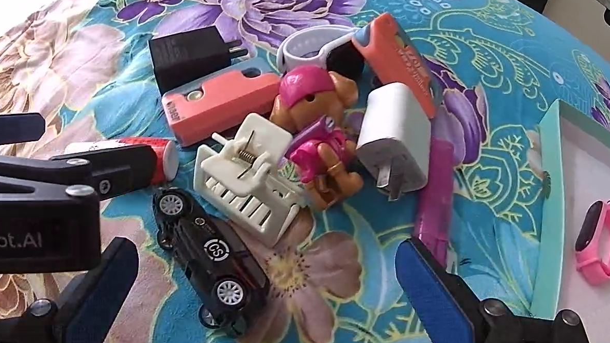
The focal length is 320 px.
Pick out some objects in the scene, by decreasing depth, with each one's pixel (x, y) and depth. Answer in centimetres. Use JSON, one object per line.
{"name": "black power adapter", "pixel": [178, 59], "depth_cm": 18.9}
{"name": "white smartwatch", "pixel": [329, 47], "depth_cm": 18.4}
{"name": "pink toy dog figurine", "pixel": [313, 101], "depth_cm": 15.8}
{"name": "pink highlighter pen", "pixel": [434, 213], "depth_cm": 14.3}
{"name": "white power adapter", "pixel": [393, 143], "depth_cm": 13.7}
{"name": "white plastic clip", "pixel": [241, 180], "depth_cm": 12.0}
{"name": "black toy car", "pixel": [232, 288], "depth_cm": 11.2}

